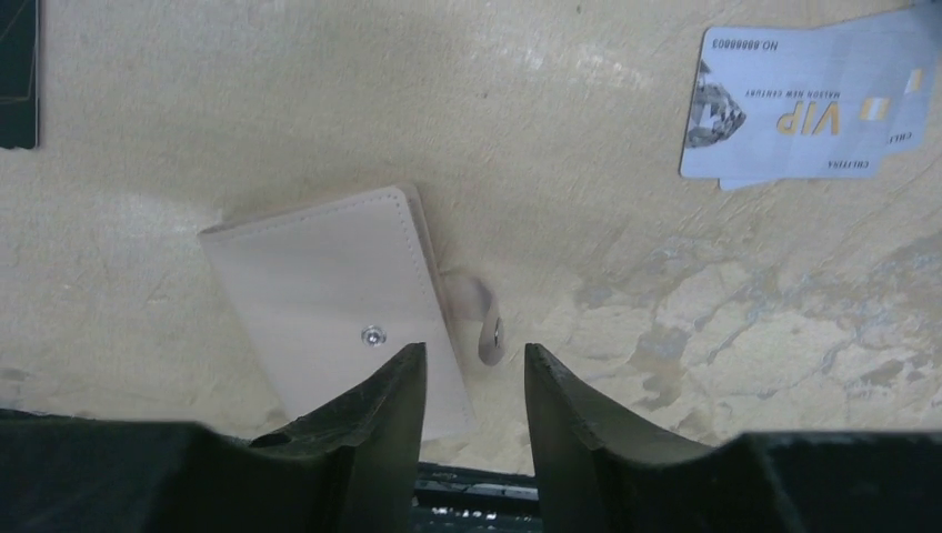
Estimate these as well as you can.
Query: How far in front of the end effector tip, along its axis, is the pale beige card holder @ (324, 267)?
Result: about 3.8 cm
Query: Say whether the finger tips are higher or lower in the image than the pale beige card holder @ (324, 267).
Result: lower
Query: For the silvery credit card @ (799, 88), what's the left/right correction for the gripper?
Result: right 12.3 cm
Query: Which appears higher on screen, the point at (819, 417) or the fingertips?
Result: the fingertips
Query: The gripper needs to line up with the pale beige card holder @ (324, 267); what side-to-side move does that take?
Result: left 5.4 cm
